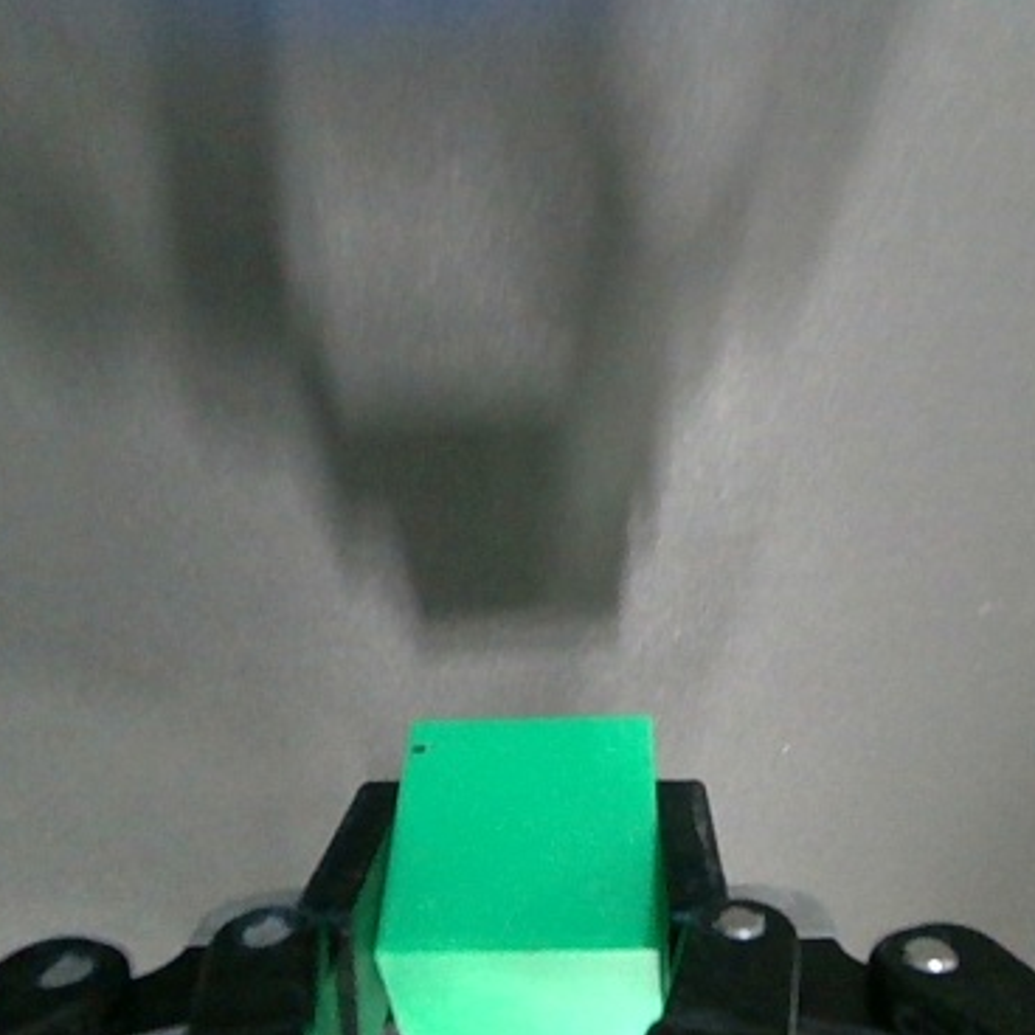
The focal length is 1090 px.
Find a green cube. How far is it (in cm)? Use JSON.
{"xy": [521, 909], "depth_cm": 12.9}
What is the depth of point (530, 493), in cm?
17.5
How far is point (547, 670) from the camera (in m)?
0.20
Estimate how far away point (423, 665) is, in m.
0.20
